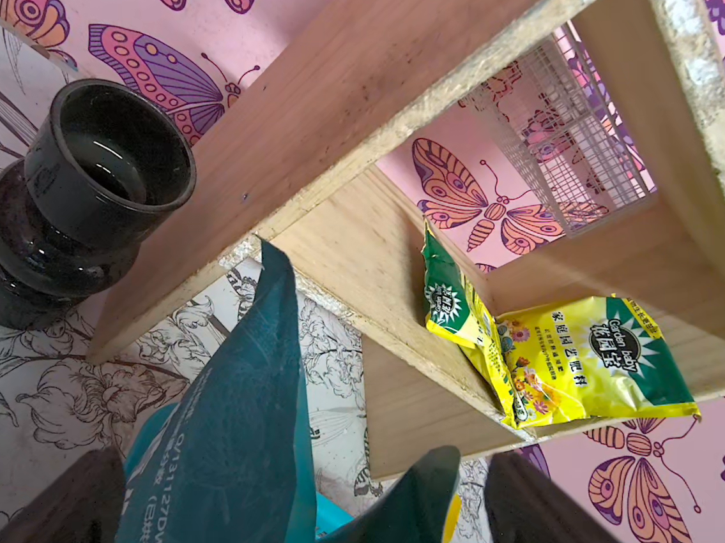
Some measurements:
<question>Which way is the black pot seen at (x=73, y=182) from the gripper, left or right?</question>
<answer>left</answer>
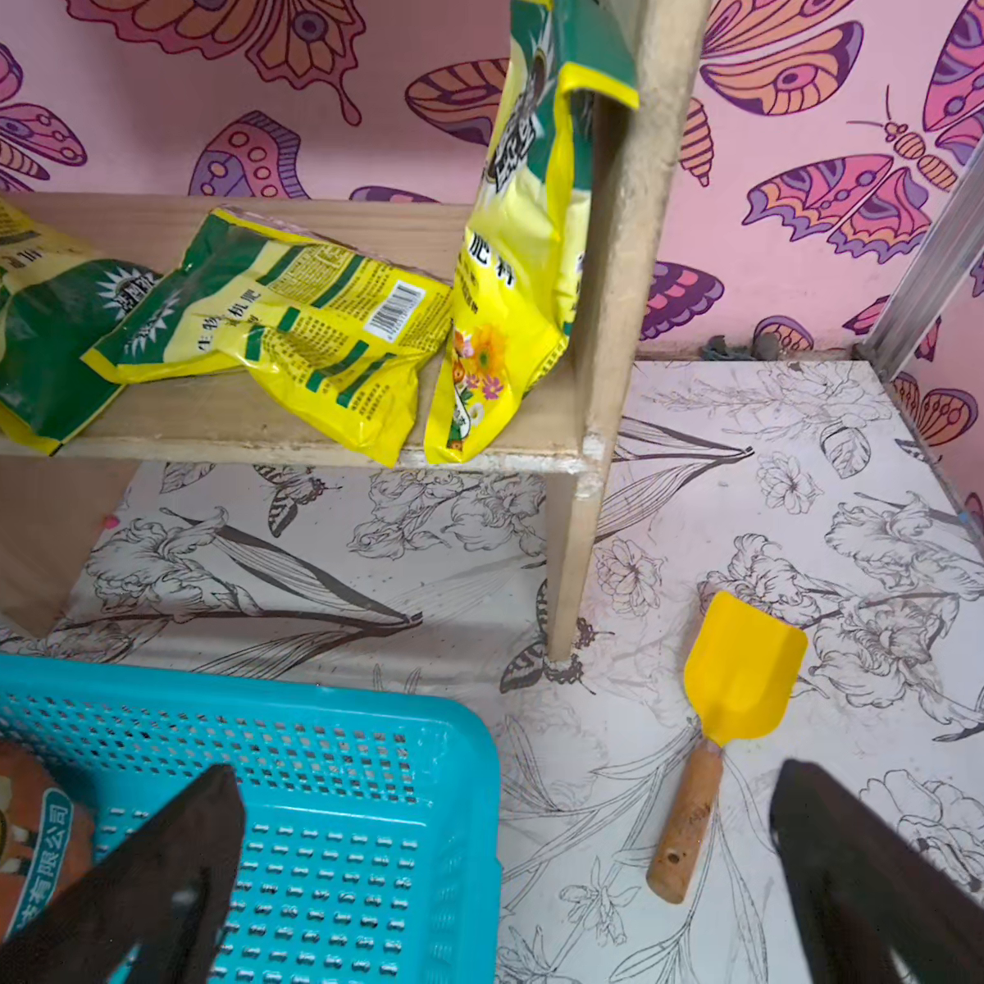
<question>Which way is the yellow fertilizer bag seen at (x=276, y=302) from the gripper, left or right?</question>
<answer>left</answer>
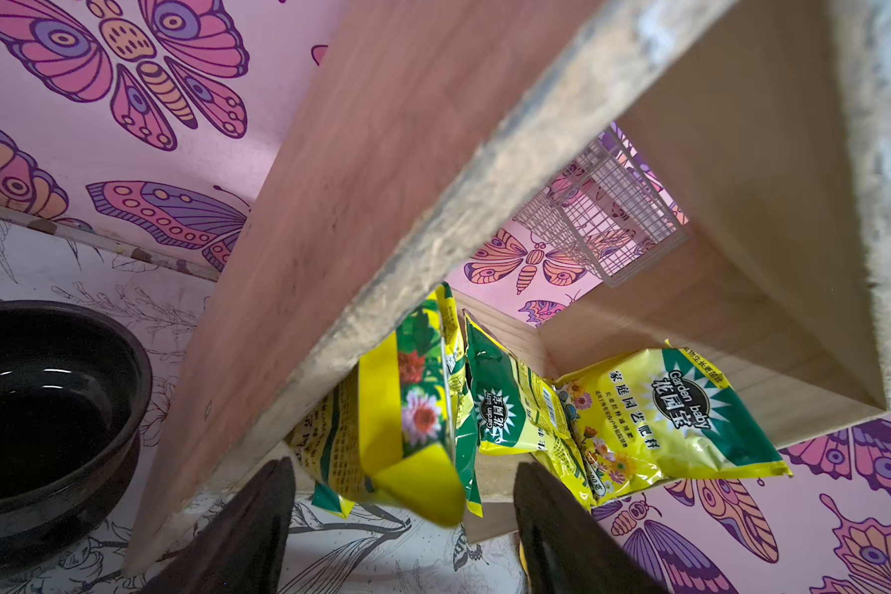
<question>Which way is the black pot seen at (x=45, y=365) from the gripper, left or right?</question>
<answer>left</answer>
